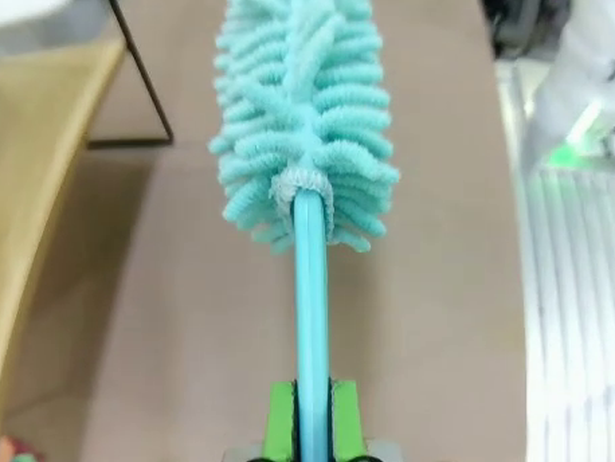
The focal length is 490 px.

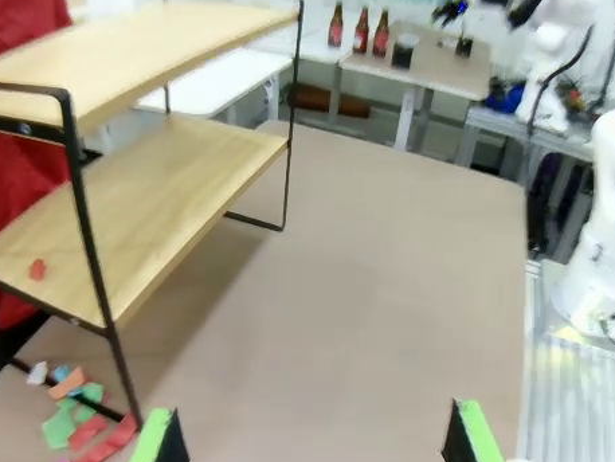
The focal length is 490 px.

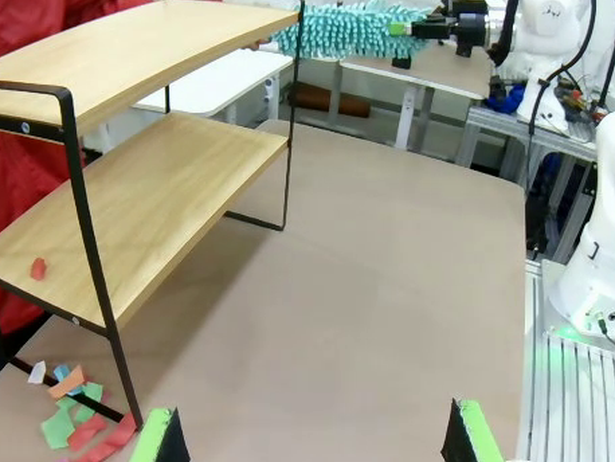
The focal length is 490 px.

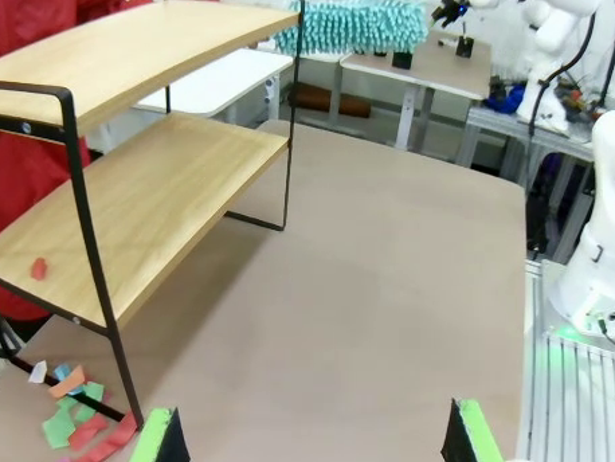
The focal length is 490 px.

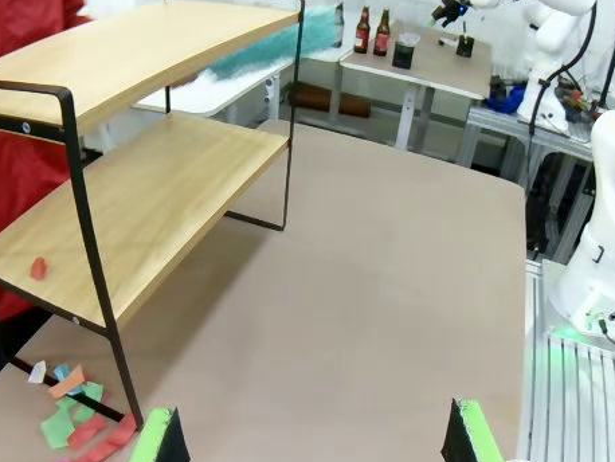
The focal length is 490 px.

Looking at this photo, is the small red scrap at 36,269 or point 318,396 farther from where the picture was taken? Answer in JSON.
{"estimate": "point 318,396"}
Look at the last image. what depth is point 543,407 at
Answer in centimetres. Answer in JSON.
{"estimate_cm": 68.9}
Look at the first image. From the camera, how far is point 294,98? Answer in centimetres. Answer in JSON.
{"estimate_cm": 17.7}
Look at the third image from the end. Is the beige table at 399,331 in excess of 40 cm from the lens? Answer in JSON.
{"estimate": true}
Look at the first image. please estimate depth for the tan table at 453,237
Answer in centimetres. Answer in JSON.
{"estimate_cm": 47.7}
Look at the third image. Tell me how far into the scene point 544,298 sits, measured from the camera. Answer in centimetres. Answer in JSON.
{"estimate_cm": 89.8}
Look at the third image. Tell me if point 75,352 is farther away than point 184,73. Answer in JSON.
{"estimate": true}
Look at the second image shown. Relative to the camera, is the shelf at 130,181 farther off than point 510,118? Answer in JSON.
{"estimate": false}
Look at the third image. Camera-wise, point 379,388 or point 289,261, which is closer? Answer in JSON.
{"estimate": "point 379,388"}
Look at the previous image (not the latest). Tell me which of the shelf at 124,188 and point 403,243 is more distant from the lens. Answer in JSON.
{"estimate": "point 403,243"}
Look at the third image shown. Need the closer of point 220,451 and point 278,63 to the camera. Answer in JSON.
{"estimate": "point 220,451"}
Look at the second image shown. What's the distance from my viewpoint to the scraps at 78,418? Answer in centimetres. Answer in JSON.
{"estimate_cm": 45.9}
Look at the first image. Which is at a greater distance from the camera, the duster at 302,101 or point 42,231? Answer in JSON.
{"estimate": "point 42,231"}
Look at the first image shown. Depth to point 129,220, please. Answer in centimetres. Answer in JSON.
{"estimate_cm": 51.7}
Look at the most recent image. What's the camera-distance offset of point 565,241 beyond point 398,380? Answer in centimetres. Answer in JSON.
{"estimate_cm": 141.4}
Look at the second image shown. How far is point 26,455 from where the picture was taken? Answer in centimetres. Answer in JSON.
{"estimate_cm": 41.4}
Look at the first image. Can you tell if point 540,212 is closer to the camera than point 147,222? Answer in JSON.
{"estimate": false}
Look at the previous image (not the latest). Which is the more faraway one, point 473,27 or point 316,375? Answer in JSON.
{"estimate": "point 473,27"}
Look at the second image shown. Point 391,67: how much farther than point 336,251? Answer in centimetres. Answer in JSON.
{"estimate_cm": 122.3}
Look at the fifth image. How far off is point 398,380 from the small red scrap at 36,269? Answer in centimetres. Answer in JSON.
{"estimate_cm": 41.6}
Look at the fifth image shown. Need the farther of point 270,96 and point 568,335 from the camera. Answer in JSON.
{"estimate": "point 270,96"}
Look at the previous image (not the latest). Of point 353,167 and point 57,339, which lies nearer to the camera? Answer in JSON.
{"estimate": "point 57,339"}
